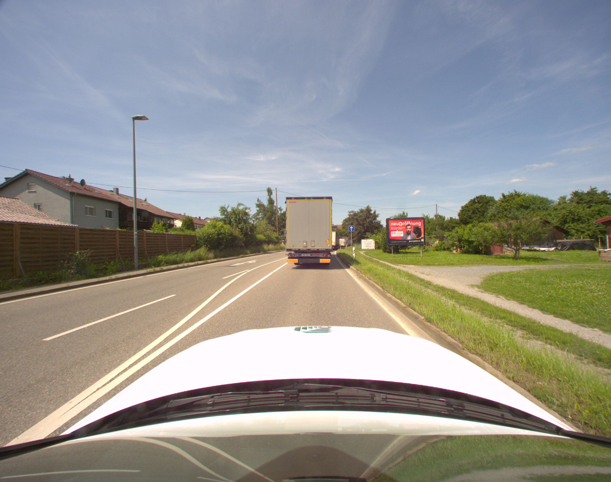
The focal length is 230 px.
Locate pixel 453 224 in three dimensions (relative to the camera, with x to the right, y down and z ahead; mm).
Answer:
(37822, -3901, 60085)

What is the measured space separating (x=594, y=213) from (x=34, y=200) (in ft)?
242

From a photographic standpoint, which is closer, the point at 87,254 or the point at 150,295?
the point at 150,295

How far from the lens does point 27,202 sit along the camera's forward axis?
86.3 feet

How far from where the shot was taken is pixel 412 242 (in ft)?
76.8

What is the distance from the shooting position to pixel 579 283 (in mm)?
8508

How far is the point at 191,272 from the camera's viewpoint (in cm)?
1179

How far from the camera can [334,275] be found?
10.2 m

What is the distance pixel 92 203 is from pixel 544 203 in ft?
244

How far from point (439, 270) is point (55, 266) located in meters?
18.8

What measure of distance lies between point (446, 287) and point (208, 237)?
57.5 feet

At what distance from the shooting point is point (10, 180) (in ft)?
85.0

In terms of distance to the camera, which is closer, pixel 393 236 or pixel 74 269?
pixel 74 269

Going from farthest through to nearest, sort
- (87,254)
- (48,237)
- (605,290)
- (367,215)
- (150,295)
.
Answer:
(367,215), (87,254), (48,237), (605,290), (150,295)

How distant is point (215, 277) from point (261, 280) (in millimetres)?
2422

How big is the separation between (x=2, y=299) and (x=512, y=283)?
16.0 m

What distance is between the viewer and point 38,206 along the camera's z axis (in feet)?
87.4

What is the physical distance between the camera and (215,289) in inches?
294

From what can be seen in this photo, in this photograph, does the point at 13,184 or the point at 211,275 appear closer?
the point at 211,275

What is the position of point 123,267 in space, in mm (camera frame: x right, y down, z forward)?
(-9284, 1354, 11398)

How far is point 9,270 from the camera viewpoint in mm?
7344

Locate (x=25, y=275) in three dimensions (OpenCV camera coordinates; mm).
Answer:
(-9546, 1185, 7678)

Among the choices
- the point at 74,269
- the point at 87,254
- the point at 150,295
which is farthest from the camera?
the point at 87,254
